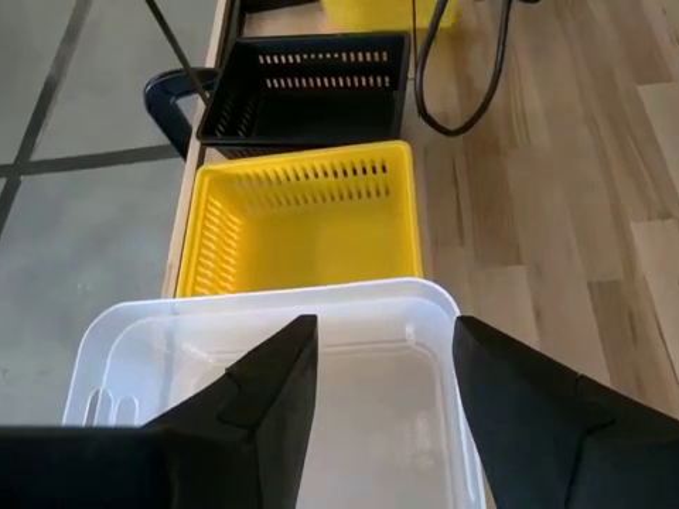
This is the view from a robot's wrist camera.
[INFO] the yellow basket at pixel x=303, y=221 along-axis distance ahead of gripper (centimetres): 27.2
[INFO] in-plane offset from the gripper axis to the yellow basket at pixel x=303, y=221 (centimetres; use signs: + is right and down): -5.2, 4.5
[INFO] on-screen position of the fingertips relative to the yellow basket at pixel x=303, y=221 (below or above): below
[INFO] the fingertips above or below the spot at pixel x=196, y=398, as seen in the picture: above
